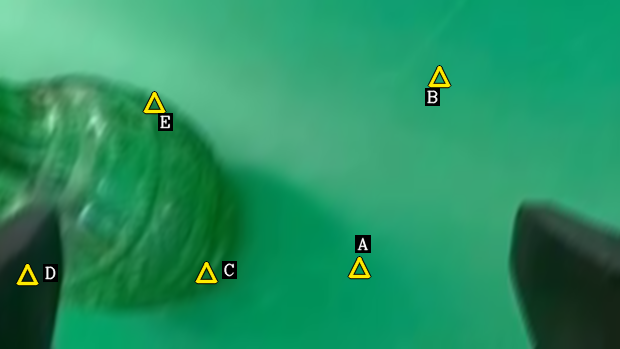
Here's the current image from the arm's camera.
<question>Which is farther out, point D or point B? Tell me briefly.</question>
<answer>I think point B.</answer>
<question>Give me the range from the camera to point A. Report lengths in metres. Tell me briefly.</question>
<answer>I'd say 0.247 m.</answer>
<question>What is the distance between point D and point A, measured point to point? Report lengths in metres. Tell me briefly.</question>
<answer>Close to 0.170 m.</answer>
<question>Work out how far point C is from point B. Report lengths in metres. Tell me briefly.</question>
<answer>0.101 m or so.</answer>
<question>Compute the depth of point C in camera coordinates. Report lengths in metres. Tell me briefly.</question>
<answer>Roughly 0.262 m.</answer>
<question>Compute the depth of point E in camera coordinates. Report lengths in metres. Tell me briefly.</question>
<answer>Around 0.248 m.</answer>
